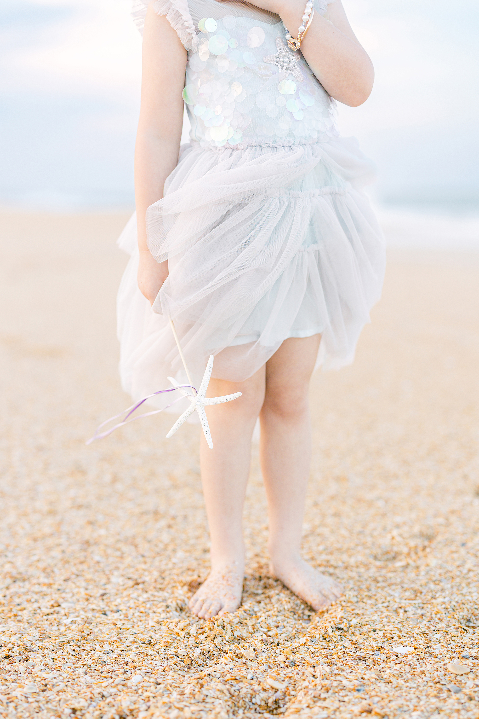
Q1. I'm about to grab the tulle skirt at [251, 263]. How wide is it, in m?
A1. 0.43

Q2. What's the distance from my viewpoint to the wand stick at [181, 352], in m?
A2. 1.37

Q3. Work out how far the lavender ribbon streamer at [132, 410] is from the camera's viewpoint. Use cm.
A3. 141

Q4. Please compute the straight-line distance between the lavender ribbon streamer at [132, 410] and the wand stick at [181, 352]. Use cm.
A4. 14

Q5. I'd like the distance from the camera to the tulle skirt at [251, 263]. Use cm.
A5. 133

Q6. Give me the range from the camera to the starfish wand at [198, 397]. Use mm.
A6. 1317

